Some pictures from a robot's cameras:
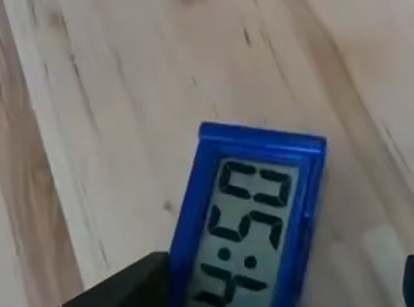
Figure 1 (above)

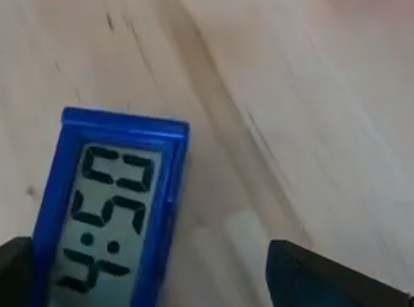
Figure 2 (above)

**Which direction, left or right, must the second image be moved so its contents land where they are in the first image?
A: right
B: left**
A

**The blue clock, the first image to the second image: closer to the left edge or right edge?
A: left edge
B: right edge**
A

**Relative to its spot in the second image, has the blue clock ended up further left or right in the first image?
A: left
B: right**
B

